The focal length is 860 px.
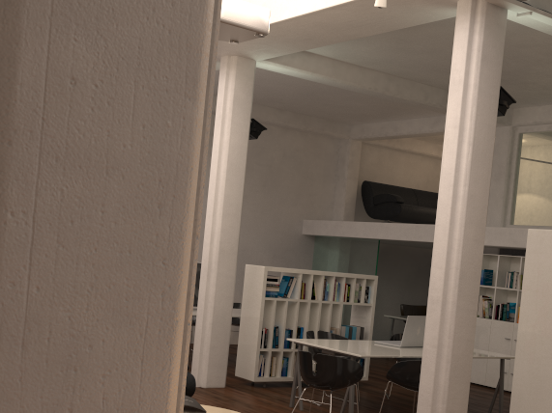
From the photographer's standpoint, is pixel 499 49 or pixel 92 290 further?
pixel 499 49

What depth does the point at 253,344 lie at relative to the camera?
13190mm

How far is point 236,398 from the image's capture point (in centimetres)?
1211

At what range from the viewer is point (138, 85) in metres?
1.52

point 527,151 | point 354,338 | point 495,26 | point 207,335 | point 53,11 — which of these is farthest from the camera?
point 527,151

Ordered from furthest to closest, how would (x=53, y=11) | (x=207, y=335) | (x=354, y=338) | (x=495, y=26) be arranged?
(x=354, y=338)
(x=207, y=335)
(x=495, y=26)
(x=53, y=11)

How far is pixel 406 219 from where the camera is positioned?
20.2m

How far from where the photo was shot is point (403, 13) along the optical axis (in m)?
10.0

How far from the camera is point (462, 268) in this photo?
353 inches

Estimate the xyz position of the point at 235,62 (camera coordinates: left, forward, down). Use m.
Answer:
(0.61, 12.97, -2.14)

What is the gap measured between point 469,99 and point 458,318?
7.54 feet

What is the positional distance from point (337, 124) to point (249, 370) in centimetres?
859

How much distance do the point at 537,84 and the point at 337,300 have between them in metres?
4.89

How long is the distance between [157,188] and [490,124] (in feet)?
26.5

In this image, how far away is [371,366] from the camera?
17443 millimetres

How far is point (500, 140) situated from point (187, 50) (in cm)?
1593

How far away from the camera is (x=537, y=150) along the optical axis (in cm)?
1628

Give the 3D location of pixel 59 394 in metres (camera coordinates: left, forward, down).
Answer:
(0.37, 1.43, 0.32)

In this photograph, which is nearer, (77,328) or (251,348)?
(77,328)

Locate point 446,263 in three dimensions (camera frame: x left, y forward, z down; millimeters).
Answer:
(-1784, 8976, 605)

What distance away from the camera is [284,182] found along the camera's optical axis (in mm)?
19836

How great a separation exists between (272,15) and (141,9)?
9608 mm

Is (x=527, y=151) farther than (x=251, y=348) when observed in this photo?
Yes
